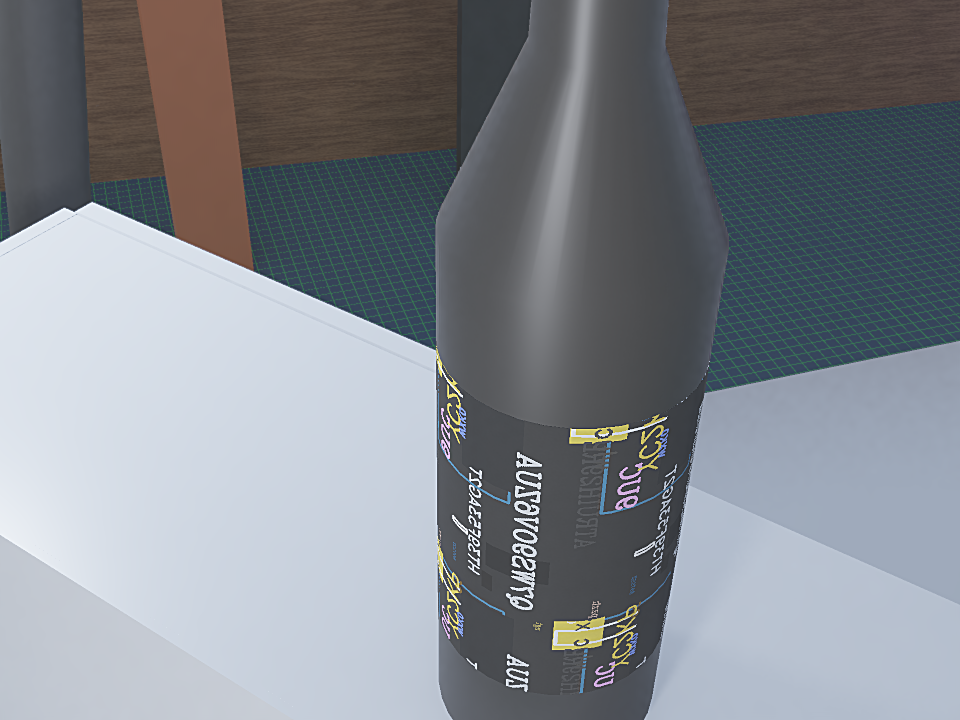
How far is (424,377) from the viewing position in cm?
55.9

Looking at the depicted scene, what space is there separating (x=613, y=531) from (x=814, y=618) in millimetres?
156

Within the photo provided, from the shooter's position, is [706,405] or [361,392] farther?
[706,405]

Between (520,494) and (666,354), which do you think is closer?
(666,354)

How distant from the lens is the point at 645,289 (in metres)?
0.285

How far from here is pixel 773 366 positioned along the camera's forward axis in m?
2.830

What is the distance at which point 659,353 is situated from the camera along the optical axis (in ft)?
0.977

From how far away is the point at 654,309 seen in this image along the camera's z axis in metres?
0.288

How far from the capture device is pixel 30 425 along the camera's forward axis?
1.735 feet

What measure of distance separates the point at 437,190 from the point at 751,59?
1.065m

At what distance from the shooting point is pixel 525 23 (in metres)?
3.038

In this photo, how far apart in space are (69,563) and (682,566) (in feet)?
0.778

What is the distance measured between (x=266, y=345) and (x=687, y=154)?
1.079 ft

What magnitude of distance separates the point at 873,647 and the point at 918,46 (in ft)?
12.198

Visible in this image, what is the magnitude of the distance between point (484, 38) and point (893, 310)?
1.225 metres

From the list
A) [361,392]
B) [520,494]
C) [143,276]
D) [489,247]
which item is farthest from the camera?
[143,276]

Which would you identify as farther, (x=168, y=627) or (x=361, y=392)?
(x=361, y=392)

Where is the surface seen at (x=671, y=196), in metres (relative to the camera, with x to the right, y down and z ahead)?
(0.045, -0.038, 0.284)

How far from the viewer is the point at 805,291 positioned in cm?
307.4

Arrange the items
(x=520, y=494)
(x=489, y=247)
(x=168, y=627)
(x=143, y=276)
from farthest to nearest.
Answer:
(x=143, y=276), (x=168, y=627), (x=520, y=494), (x=489, y=247)

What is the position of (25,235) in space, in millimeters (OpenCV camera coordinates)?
(-243, -67, 647)

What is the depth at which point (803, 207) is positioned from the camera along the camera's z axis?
3.397 metres

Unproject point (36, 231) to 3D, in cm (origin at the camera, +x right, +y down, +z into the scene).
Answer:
(-23.8, -6.9, 65.0)
